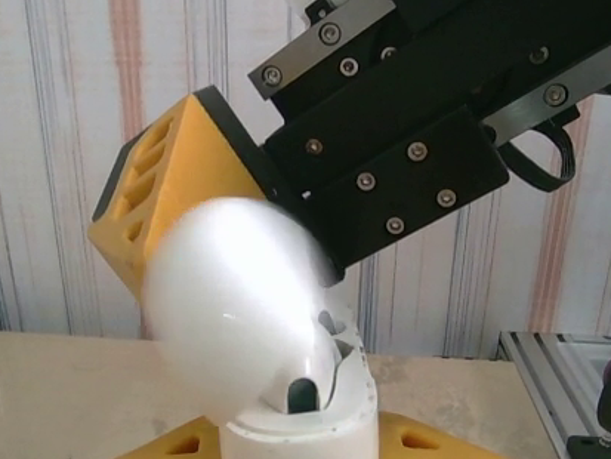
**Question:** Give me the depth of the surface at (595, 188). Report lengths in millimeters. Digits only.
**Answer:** 703

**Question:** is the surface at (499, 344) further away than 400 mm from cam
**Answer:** yes

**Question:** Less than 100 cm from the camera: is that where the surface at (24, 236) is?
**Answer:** yes

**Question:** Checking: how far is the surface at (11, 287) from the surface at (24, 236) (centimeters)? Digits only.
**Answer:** 8.5

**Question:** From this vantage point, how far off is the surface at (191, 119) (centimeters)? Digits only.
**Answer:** 13.3

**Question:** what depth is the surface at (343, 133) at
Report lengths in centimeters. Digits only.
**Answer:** 15.5

